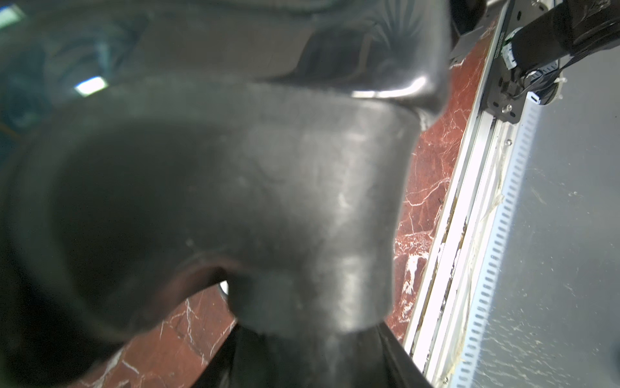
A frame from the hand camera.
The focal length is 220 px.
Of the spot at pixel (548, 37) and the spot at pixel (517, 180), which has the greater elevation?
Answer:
spot at pixel (548, 37)
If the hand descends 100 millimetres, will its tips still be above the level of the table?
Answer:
Yes
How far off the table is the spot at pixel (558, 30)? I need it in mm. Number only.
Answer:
77
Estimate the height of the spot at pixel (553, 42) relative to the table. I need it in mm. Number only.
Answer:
69
